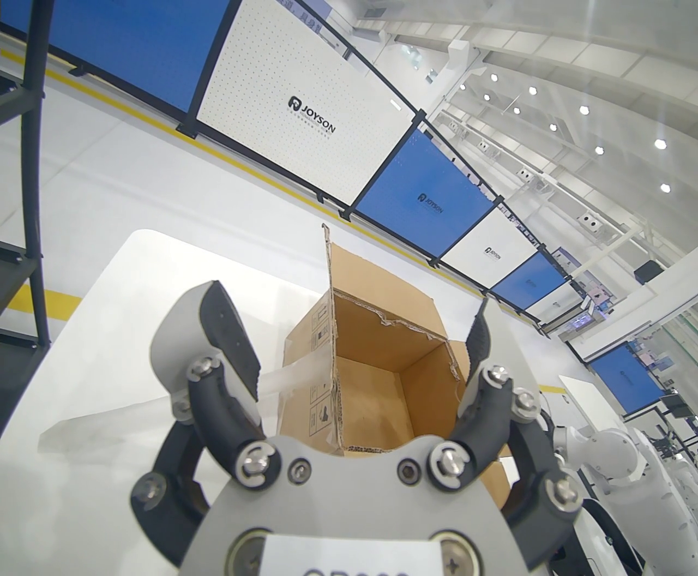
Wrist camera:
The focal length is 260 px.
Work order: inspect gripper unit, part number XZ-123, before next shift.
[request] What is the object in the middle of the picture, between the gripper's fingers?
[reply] An open cardboard box
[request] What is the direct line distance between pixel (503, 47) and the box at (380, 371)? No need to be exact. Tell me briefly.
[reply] The distance is about 695 centimetres.
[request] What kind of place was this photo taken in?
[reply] A large, bright industrial hall
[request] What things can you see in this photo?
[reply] A robot gripper, a cardboard box on a white table, blue and white partition panels, ceiling lights and white robotic equipment.
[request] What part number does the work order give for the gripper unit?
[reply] XZ-123
